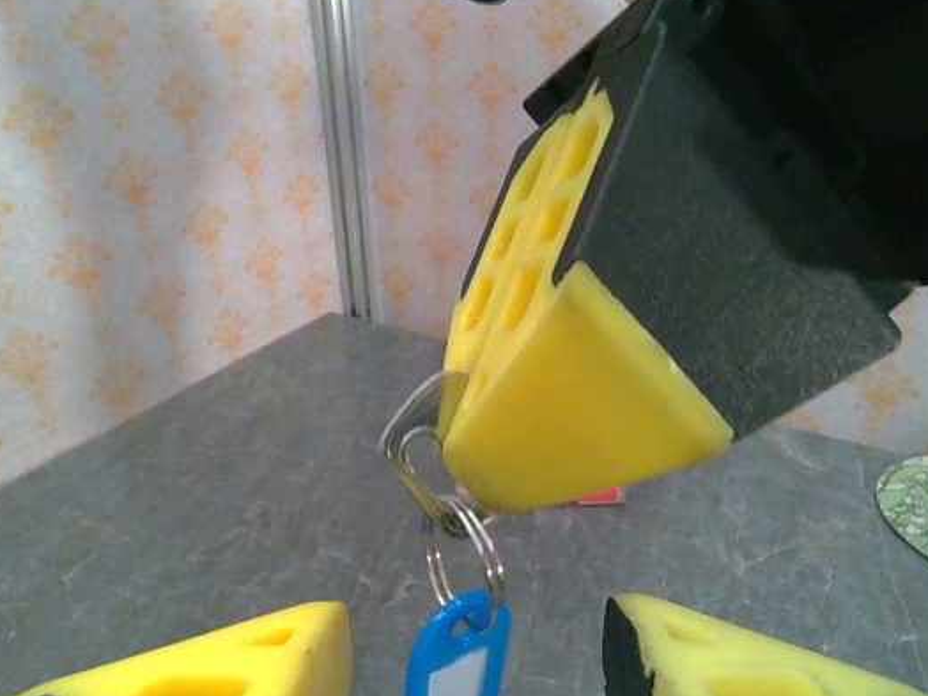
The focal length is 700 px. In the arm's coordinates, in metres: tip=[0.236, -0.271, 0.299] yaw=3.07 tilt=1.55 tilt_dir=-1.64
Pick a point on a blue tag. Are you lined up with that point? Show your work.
Blue tag: pixel (456, 670)
Spot straight below the gripper: below the picture
Error right in the picture: about -0.002 m
Error up in the picture: about 0.010 m
Picture right, in the arm's axes = (cos(yaw), sin(yaw)) = (cos(3.07), sin(3.07)) = (-0.997, 0.072)
Picture up, in the arm's axes = (-sin(yaw), cos(yaw)) = (-0.072, -0.997)
Move = error right * picture right + error up * picture up = -0.002 * (-0.997, 0.072) + 0.010 * (-0.072, -0.997) = (0.001, -0.010) m
Target = tip + move = (0.236, -0.271) + (0.001, -0.010) = (0.237, -0.281) m
Distance to move = sqrt(0.001^2 + (-0.010)^2) = 0.010 m
Lined up (within 0.02 m)? 0.010 < 0.02, so yes
